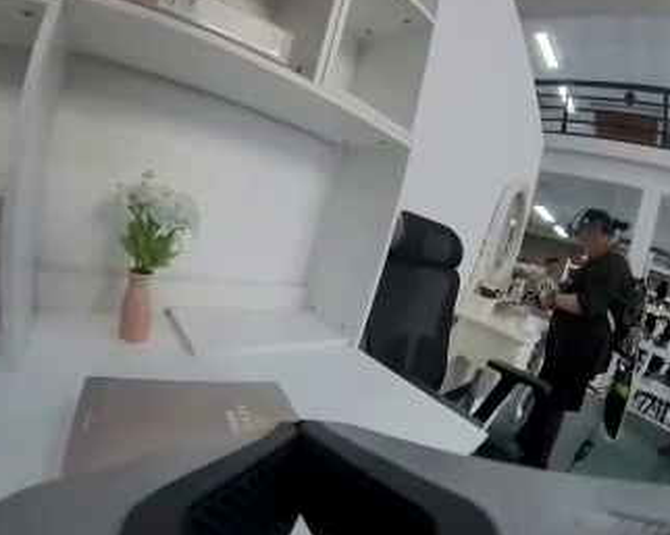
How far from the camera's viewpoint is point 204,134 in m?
0.62

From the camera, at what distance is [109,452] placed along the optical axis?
23.1cm

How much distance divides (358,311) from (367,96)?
57.0cm

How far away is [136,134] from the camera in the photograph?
0.53 meters

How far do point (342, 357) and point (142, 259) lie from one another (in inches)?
18.77

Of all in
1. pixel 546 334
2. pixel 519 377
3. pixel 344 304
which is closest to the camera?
pixel 344 304

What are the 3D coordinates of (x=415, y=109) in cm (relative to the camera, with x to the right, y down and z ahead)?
(19.1, -36.8, 68.2)

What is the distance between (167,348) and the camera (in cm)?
52.6

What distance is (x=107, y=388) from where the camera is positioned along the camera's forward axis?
318mm

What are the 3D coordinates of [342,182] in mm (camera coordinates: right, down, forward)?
(22, -239, 859)

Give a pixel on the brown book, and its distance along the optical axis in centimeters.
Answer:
(163, 415), 31.1 centimeters

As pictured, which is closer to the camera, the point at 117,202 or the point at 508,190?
the point at 117,202

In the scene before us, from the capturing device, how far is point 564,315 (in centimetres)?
145.2

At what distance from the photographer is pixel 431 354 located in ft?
3.92

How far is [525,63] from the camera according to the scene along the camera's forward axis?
167.6 centimetres

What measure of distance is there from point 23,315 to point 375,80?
0.93 m

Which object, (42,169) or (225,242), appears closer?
(42,169)

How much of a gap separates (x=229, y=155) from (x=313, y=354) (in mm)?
496
